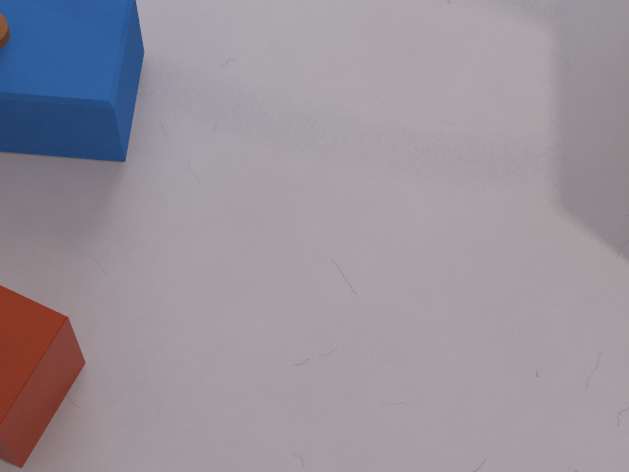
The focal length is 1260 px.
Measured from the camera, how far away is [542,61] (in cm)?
55.8

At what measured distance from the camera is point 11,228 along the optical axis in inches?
20.24

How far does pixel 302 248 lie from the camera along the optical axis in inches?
20.21

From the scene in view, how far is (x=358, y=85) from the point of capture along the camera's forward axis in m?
0.550

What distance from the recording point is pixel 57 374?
0.462 m

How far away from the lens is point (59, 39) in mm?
502

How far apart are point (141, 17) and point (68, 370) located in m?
0.174

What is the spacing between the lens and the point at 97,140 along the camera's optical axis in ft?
1.684

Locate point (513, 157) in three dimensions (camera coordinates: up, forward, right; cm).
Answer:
(3.4, 53.5, 8.5)

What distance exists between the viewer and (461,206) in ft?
1.719

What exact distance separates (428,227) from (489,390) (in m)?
0.074

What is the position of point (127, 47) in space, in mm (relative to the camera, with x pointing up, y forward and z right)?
(76, 509, -76)

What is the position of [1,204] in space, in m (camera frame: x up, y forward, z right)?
(0.013, 0.519, -0.129)

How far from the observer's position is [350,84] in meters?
0.550
